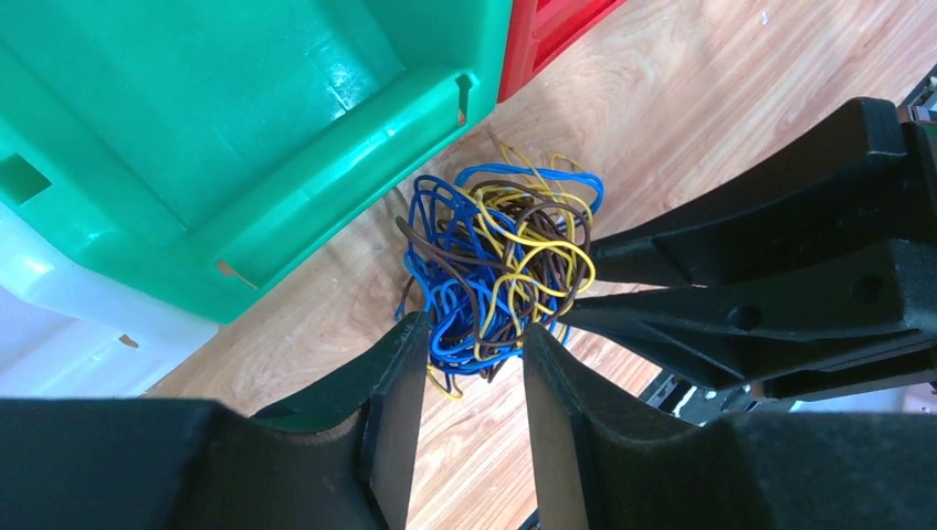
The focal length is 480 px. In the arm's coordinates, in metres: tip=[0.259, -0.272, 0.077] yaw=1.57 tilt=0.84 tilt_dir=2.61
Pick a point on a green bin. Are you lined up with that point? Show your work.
Green bin: pixel (216, 122)
Spot straight below the gripper: (422, 300)
Offset right in the image: about -0.067 m
Offset up in the image: about 0.065 m
Image right, in the arm's axes = (cos(yaw), sin(yaw)) = (cos(1.57), sin(1.57)) = (0.001, 1.000)
Image up, in the arm's axes = (-sin(yaw), cos(yaw)) = (-1.000, 0.001)
Move = offset right * image right + offset up * image up = -0.067 * (0.001, 1.000) + 0.065 * (-1.000, 0.001) = (-0.065, -0.067) m
Goal = tip + move = (0.259, -0.272) + (-0.065, -0.067) = (0.194, -0.339) m
Length of the move = sqrt((-0.065)^2 + (-0.067)^2) = 0.093 m
Lined up (within 0.02 m)? 0.093 >= 0.02, so no
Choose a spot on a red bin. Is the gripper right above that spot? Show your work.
Red bin: pixel (551, 22)
Spot straight below the gripper: (422, 300)
Offset right in the image: about 0.040 m
Offset up in the image: about 0.102 m
Image right, in the arm's axes = (cos(yaw), sin(yaw)) = (cos(1.57), sin(1.57)) = (0.001, 1.000)
Image up, in the arm's axes = (-sin(yaw), cos(yaw)) = (-1.000, 0.001)
Move = offset right * image right + offset up * image up = 0.040 * (0.001, 1.000) + 0.102 * (-1.000, 0.001) = (-0.102, 0.040) m
Goal = tip + move = (0.259, -0.272) + (-0.102, 0.040) = (0.157, -0.232) m
Length of the move = sqrt((-0.102)^2 + 0.040^2) = 0.110 m
Lined up (within 0.02 m)? 0.110 >= 0.02, so no
